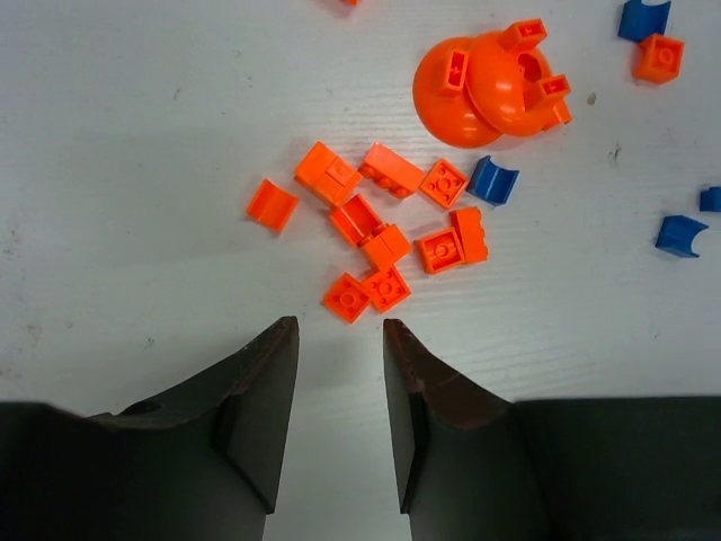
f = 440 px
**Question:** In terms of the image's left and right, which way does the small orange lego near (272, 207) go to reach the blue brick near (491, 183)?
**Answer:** right

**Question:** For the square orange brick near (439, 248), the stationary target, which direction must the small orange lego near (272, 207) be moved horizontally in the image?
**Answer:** right

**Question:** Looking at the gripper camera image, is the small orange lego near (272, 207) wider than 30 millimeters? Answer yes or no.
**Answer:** no

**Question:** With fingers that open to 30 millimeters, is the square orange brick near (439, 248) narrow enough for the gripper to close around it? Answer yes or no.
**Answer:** yes

